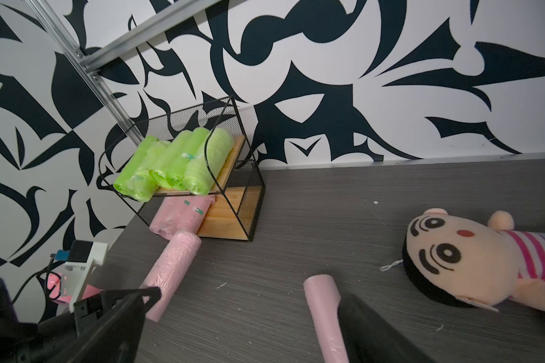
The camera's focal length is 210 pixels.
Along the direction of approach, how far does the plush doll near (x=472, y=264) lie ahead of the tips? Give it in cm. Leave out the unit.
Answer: 11.2
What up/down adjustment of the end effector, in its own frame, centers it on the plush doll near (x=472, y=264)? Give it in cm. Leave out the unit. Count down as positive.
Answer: 9.0
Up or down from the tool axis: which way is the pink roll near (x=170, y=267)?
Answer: down
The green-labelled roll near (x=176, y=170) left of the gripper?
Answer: yes
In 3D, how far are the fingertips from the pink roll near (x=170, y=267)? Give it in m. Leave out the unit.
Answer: 0.299
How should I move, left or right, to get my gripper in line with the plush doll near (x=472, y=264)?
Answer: right
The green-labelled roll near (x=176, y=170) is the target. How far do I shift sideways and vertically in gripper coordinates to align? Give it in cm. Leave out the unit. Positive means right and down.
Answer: (-12.8, 5.7)
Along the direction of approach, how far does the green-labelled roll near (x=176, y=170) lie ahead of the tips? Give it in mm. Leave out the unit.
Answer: 290
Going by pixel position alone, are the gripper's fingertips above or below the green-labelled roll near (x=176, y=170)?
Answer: below
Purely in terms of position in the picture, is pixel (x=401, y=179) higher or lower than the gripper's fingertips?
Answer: higher
